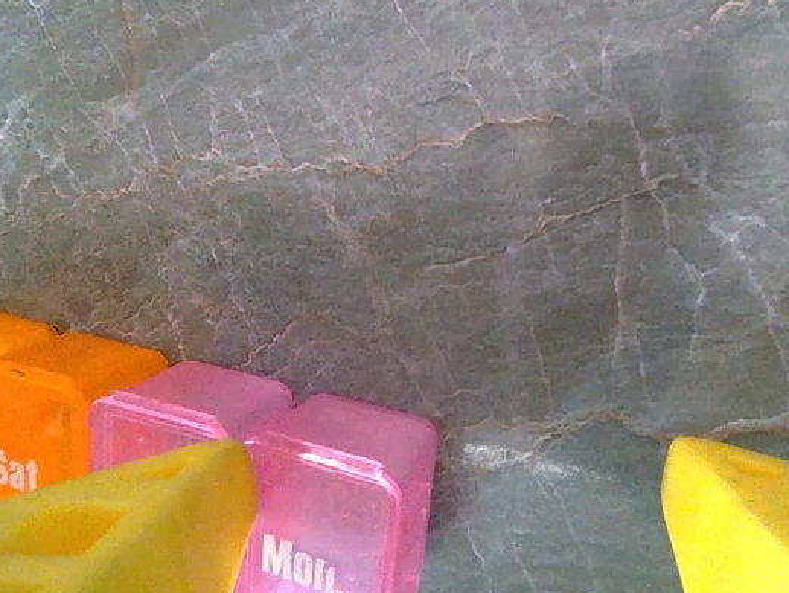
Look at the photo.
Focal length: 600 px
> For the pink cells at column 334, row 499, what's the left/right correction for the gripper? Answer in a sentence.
The lateral offset of the pink cells at column 334, row 499 from the gripper fingertips is 1.9 cm to the left.
